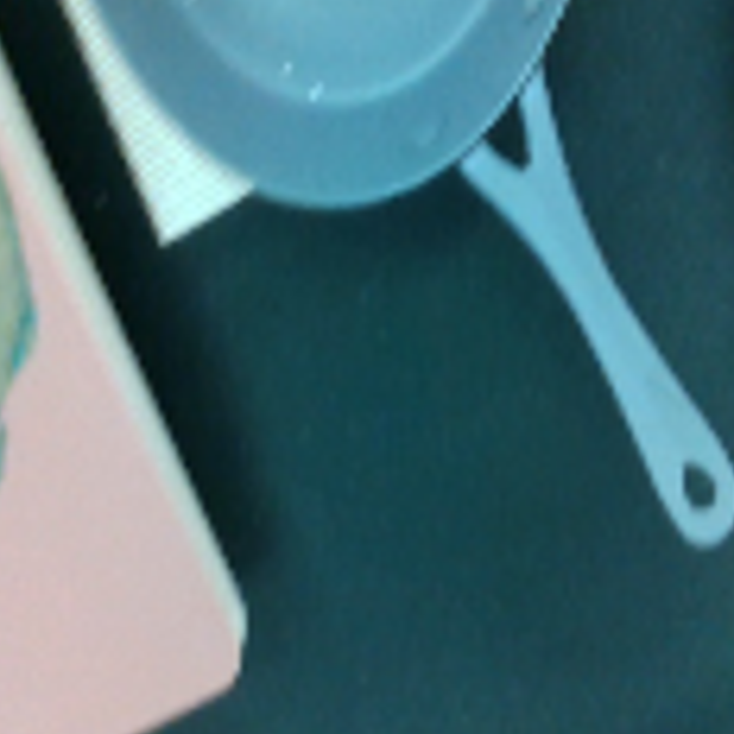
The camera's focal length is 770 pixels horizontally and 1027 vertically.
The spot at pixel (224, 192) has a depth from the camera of 22.7 cm.
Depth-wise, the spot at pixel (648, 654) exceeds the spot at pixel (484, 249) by 4.8 cm.
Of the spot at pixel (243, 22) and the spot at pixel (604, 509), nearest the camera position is the spot at pixel (243, 22).
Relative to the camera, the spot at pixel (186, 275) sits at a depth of 23.5 cm.
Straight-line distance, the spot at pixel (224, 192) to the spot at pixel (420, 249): 5.9 cm.
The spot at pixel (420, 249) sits 23.1 cm from the camera.
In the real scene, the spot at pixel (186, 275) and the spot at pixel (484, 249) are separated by 9.0 cm, point to point.
